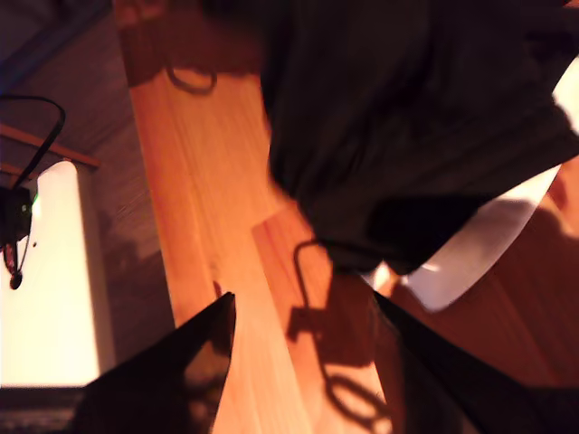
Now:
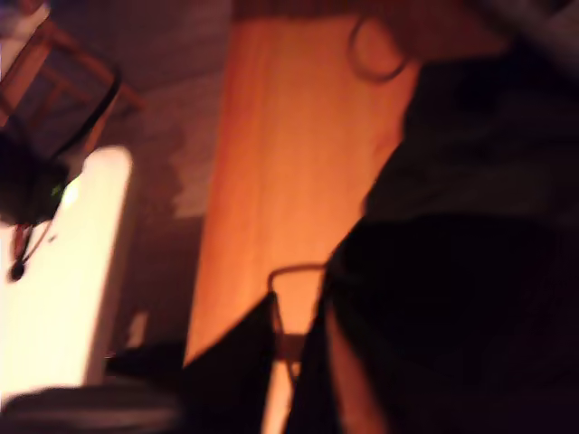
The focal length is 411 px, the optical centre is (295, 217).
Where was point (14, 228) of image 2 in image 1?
[2, 250]
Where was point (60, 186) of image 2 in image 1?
[27, 204]
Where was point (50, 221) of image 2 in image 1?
[28, 234]
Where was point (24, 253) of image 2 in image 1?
[17, 264]
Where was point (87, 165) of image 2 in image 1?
[41, 178]
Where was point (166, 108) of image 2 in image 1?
[118, 157]
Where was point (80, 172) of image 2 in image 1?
[39, 188]
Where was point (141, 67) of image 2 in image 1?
[83, 130]
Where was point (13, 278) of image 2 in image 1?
[14, 287]
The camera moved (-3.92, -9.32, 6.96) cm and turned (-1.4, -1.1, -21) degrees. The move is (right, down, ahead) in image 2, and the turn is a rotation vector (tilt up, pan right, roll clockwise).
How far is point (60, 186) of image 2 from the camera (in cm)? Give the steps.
Same point in image 1: (27, 204)
Lens distortion: small
Corrected for the turn = (27, 204) rotated by (1.4, 1.1, 21) degrees = (61, 101)
Disparity in y = 101 − 186 = -85 px
Pixels from centre = 101 − 217 = -116 px
Depth = (focal length × move down − pixels from centre × move ahead) ÷ disparity = (411 × (-9.32) − (-116) × 6.96) ÷ (-85) = (-3830.52 − (-807.36)) ÷ (-85) = -3023.16 ÷ (-85) = 35.6 cm
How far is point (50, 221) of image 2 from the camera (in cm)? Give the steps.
Same point in image 1: (28, 234)
Lens distortion: small
Corrected for the turn = (28, 234) rotated by (1.4, 1.1, 21) degrees = (52, 130)
Disparity in y = 130 − 221 = -91 px
Pixels from centre = 130 − 217 = -87 px
Depth = (focal length × move down − pixels from centre × move ahead) ÷ disparity = (411 × (-9.32) − (-87) × 6.96) ÷ (-91) = (-3830.52 − (-605.52)) ÷ (-91) = -3225 ÷ (-91) = 35.4 cm
